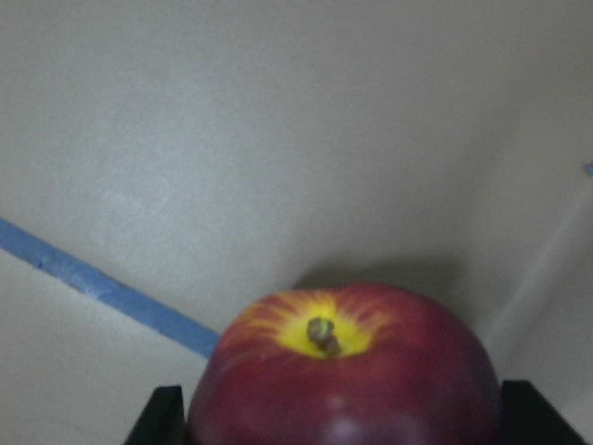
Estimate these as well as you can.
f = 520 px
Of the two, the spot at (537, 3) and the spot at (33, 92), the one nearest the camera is the spot at (537, 3).
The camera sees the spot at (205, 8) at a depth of 14.2cm.
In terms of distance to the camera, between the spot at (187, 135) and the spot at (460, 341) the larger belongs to the spot at (187, 135).
